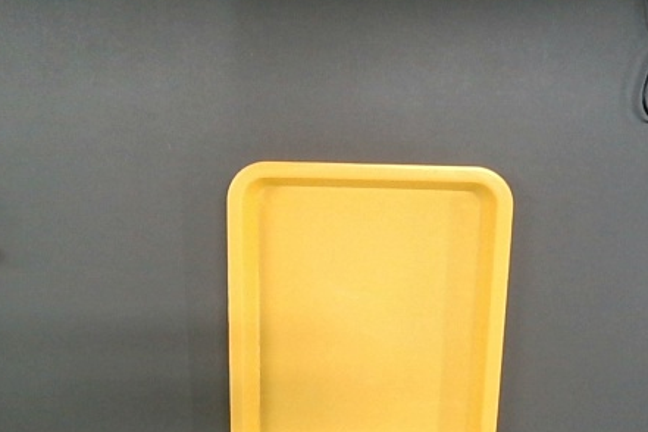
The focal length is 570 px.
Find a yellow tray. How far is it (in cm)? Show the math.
Position in the image: (369, 268)
Opposite edges: (229, 326), (502, 332)
Size in the image = √((502 − 229)² + (332 − 326)²) = 273 px
True size ≈ 26.2 cm
Depth = focal length × true size / size in the image = 570 × 26.2 / 273 = 54.7 cm
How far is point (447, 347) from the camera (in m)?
0.572
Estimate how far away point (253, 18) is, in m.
0.527
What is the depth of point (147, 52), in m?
0.536
